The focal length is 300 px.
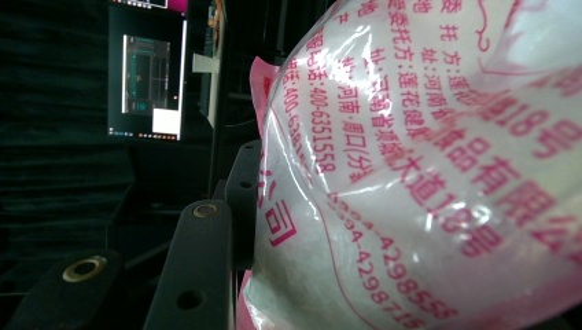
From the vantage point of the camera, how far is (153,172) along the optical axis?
5.362 feet

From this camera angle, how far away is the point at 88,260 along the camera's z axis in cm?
6.3

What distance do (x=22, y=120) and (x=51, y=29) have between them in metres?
0.48

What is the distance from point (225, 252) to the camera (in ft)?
0.21

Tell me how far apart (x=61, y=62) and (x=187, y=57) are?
0.67 meters

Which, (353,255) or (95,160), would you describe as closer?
(353,255)

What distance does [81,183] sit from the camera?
163.7 cm

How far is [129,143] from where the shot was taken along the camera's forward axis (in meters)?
1.50

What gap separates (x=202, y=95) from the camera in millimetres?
1462

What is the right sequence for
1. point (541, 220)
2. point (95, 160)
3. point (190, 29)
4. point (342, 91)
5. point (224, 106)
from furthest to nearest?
point (95, 160) → point (190, 29) → point (224, 106) → point (342, 91) → point (541, 220)

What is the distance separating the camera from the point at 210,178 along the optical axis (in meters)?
1.17

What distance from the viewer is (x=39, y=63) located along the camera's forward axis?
1.48 meters

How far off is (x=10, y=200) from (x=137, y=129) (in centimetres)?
81.7

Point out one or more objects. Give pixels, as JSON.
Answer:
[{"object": "bag", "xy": [426, 171]}]

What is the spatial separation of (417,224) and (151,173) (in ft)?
5.78

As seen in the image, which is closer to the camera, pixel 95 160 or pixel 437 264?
pixel 437 264

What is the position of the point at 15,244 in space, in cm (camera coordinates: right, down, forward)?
(-150.5, 43.0, 161.8)

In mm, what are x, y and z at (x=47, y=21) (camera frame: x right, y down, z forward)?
(-1192, -703, 1447)
